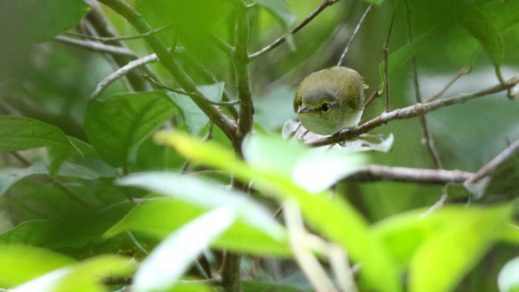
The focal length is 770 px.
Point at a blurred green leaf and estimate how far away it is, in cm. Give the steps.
Location: (184, 212)
Edge pixels: (129, 212), (289, 249)
Span in pixels = √((289 - 129)² + (249 - 212)²) = 164 px
Real span ≈ 6.9 cm
Distance = focal length × real span / span in pixels = 770 × 6.9 / 164 = 32.4 cm
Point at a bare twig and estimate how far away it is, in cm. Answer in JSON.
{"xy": [412, 112], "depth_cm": 49.3}
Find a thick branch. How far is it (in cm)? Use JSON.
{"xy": [168, 61], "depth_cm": 48.5}
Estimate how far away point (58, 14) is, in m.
0.56
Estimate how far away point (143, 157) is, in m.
0.64
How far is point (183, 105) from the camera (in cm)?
57.2
